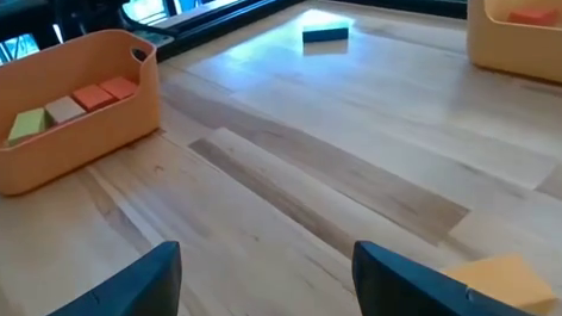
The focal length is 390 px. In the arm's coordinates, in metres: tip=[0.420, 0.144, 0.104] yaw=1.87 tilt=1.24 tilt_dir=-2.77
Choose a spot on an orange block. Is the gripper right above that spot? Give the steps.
Orange block: pixel (500, 282)
Where the gripper would land: below the picture
Gap right in the picture: about 0.100 m
Gap up in the picture: about 0.042 m
Picture right, in the arm's axes = (cos(yaw), sin(yaw)) = (cos(1.87), sin(1.87)) = (-0.295, 0.956)
Picture up, in the arm's axes = (-sin(yaw), cos(yaw)) = (-0.956, -0.295)
Move = gap right * picture right + gap up * picture up = 0.100 * (-0.295, 0.956) + 0.042 * (-0.956, -0.295) = (-0.070, 0.083) m
Goal = tip + move = (0.420, 0.144) + (-0.070, 0.083) = (0.350, 0.227) m
Length of the move = sqrt((-0.070)^2 + 0.083^2) = 0.109 m
Lined up (within 0.02 m)? 0.109 >= 0.02, so no
